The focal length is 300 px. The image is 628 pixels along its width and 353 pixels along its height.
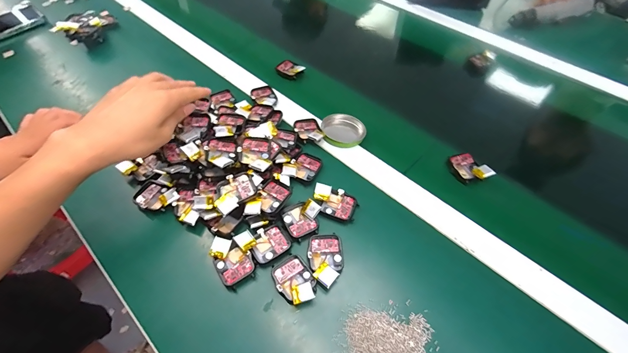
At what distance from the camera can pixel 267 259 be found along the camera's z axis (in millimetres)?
330

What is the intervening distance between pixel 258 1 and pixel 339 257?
1273 millimetres

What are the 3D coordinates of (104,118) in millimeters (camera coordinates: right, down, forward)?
(-207, -57, 297)

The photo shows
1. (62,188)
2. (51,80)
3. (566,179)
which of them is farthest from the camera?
(566,179)

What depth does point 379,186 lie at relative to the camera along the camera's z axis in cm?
40.0

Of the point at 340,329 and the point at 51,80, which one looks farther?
the point at 51,80

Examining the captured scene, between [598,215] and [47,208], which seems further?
[598,215]

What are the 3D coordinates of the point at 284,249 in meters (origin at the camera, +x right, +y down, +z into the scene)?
(-0.032, 0.082, 0.336)

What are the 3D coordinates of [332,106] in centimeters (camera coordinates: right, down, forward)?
(3.4, -13.4, 57.3)

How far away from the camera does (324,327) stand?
0.30 metres

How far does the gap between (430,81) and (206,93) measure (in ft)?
3.77

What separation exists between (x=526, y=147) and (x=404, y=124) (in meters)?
0.81

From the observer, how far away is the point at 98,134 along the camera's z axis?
0.29 m

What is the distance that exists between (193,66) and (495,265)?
58.6 cm

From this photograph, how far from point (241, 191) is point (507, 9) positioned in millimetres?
886

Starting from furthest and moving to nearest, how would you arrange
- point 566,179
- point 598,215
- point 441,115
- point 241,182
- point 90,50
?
point 441,115
point 566,179
point 598,215
point 90,50
point 241,182

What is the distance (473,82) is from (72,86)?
1235 millimetres

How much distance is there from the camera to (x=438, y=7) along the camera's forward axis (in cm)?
69.9

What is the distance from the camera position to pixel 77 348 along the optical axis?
598mm

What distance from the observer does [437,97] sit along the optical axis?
1280 millimetres

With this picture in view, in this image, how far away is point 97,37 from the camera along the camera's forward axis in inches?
22.66

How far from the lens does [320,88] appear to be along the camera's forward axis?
563 mm

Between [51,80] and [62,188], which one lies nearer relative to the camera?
[62,188]
